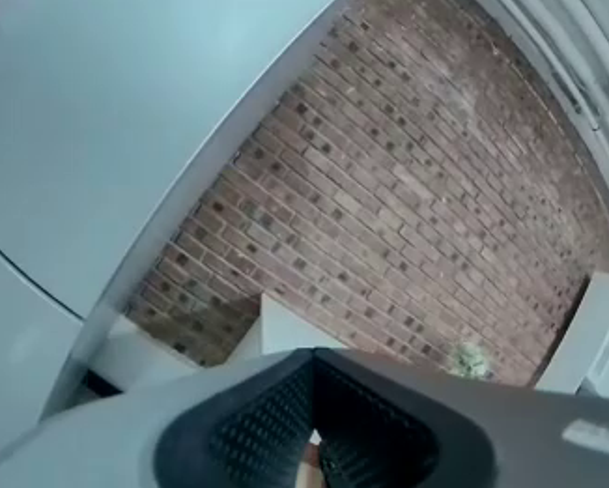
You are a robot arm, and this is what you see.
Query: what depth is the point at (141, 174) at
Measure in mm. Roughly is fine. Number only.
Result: 358
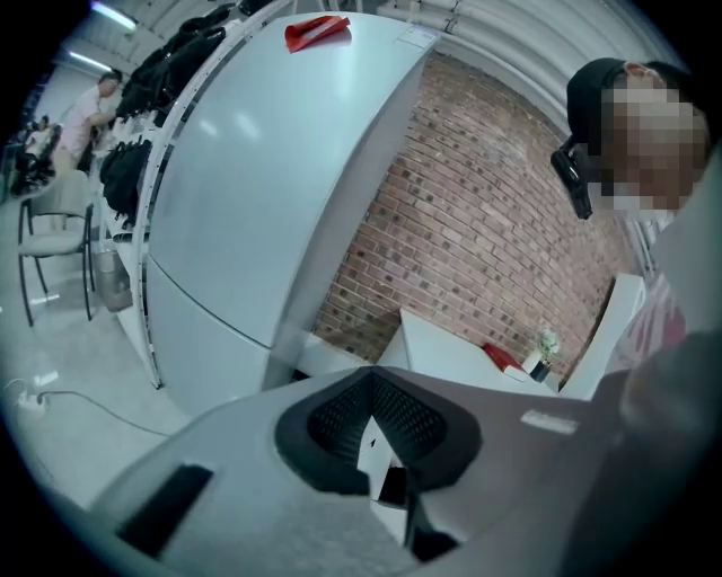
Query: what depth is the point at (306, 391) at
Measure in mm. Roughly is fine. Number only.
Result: 75
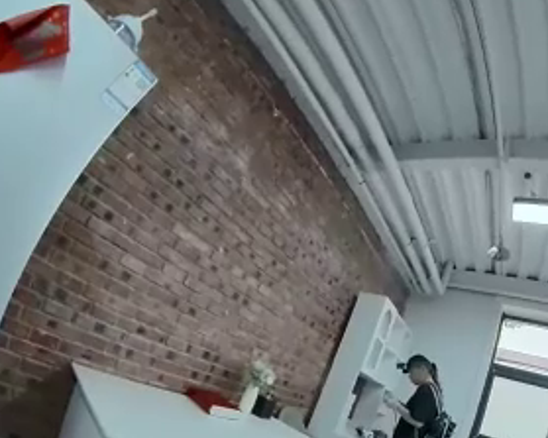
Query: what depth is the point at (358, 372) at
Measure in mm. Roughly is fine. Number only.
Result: 1900
